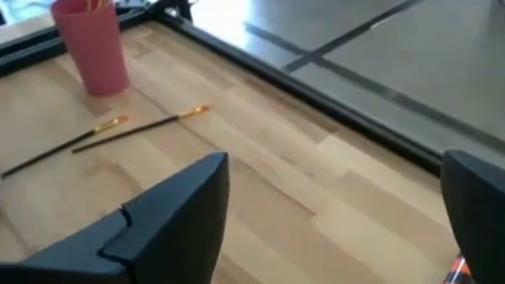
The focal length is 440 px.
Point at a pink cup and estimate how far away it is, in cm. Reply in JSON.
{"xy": [86, 28], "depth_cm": 54.8}
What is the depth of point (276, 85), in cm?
62.4
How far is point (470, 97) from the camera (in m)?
2.012
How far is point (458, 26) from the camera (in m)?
2.575
